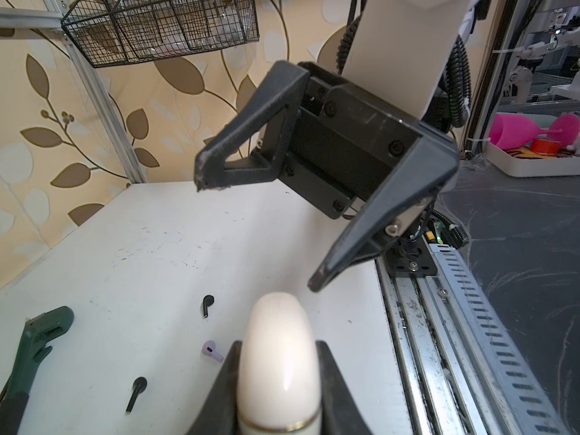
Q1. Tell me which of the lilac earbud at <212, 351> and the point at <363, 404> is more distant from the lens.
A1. The lilac earbud at <212, 351> is deeper.

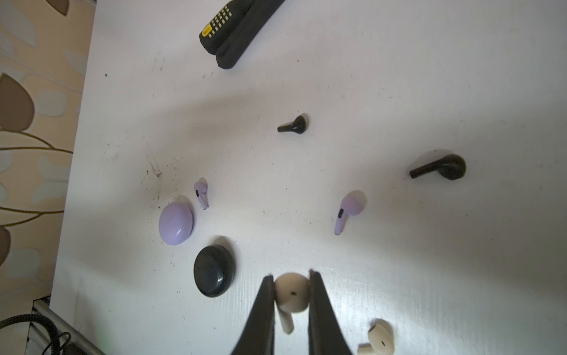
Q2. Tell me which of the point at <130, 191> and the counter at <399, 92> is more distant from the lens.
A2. The point at <130, 191> is deeper.

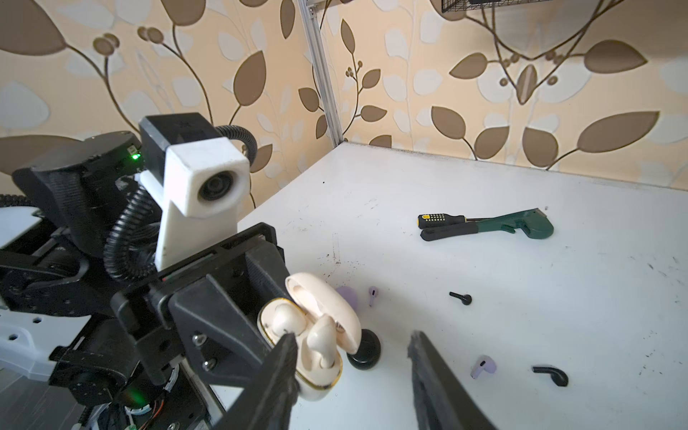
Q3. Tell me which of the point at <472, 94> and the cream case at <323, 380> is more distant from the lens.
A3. The point at <472, 94> is deeper.

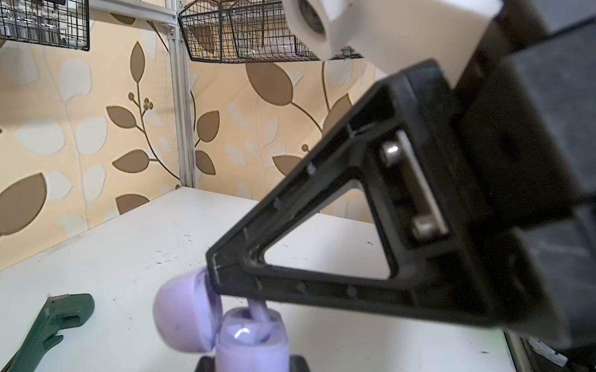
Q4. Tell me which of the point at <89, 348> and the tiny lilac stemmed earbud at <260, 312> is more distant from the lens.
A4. The point at <89, 348> is deeper.

